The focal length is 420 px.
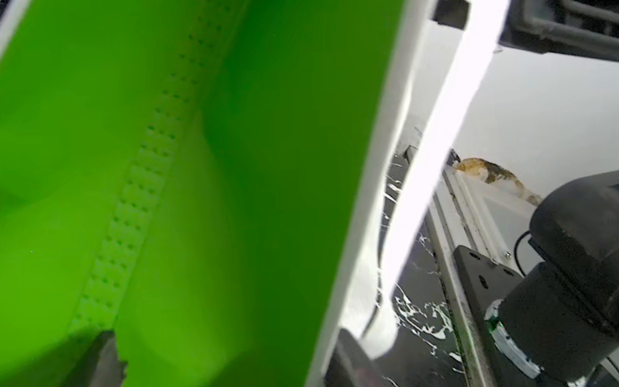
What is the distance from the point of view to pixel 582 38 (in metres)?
0.129

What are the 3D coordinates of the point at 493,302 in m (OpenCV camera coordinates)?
(0.147, 0.080, 0.408)

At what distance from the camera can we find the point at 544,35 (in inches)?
5.01

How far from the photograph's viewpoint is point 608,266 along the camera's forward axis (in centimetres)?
30.7

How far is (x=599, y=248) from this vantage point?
31.2cm

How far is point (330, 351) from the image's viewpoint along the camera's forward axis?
85 mm

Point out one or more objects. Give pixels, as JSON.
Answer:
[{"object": "green side gusset", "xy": [191, 75]}]

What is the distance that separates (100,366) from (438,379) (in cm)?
29.9

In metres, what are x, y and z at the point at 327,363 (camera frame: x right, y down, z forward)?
(0.002, 0.029, 0.086)

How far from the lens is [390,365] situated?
321 millimetres

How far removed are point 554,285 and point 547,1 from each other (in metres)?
0.270

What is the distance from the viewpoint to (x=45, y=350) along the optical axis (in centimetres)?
8.8

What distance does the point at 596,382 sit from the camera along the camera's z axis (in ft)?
1.395
